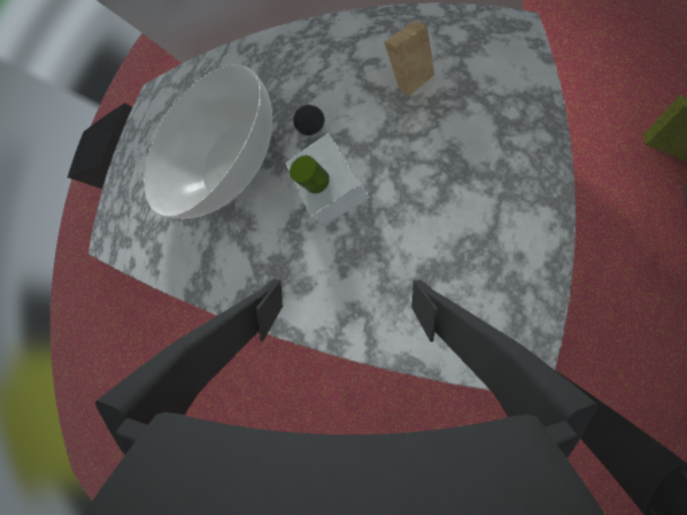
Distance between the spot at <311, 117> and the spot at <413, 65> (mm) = 134 millimeters
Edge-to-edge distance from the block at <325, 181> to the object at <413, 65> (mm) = 109 millimeters
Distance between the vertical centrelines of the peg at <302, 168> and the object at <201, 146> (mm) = 181 millimeters
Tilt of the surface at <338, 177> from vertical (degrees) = 90°
